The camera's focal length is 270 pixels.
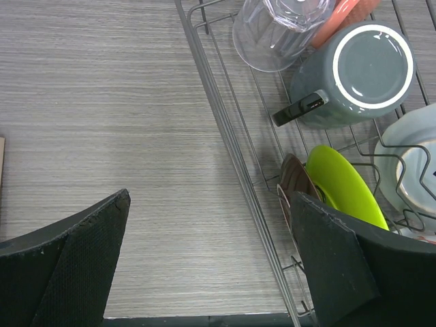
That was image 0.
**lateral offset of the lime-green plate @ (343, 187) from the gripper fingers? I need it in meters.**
0.104 right

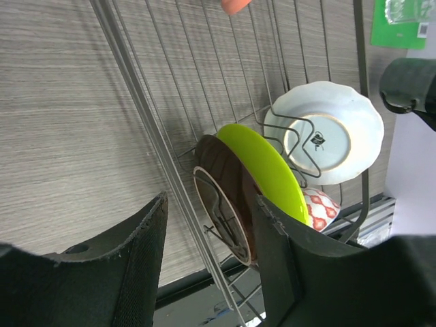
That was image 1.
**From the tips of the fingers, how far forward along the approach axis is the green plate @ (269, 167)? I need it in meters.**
0.066

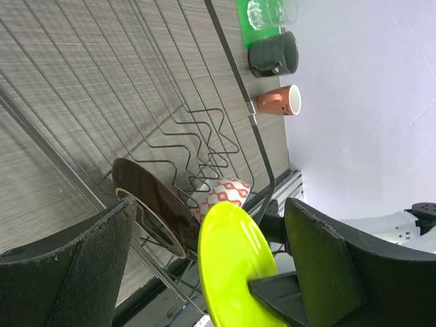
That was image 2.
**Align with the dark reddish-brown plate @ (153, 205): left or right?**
left

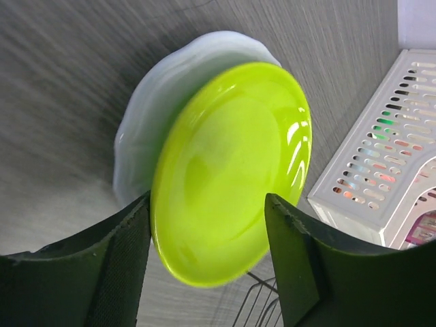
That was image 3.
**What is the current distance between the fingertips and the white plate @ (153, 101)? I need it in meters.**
0.060

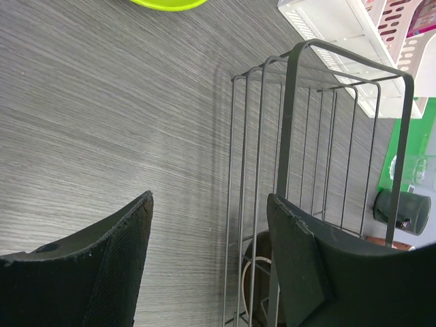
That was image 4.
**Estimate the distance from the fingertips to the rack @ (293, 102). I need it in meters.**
0.099

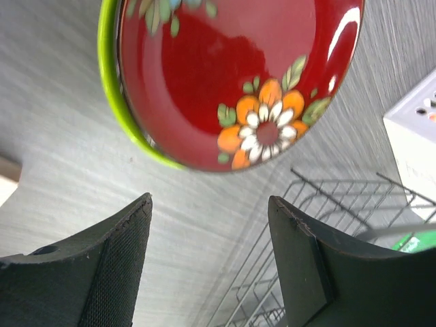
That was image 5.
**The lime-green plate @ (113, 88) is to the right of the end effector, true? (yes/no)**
no

